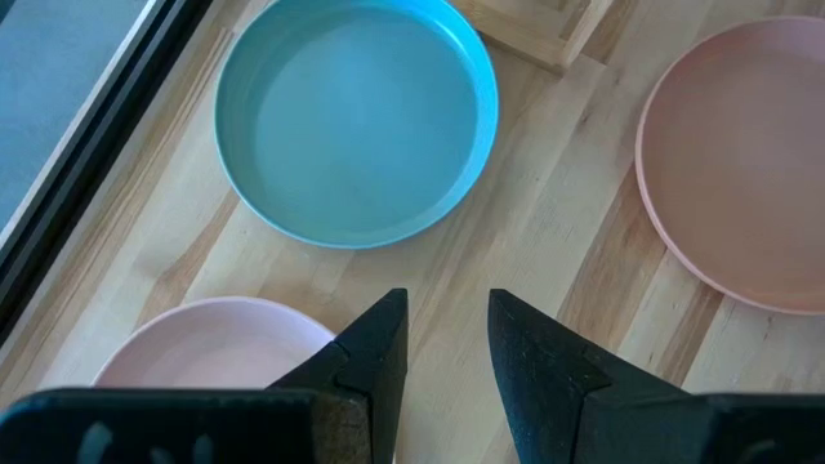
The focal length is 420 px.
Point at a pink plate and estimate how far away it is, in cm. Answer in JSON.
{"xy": [731, 128], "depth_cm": 27.7}
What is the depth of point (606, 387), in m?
0.060
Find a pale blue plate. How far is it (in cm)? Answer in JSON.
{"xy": [356, 105], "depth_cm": 29.1}
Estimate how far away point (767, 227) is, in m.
0.268
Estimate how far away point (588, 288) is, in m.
0.271
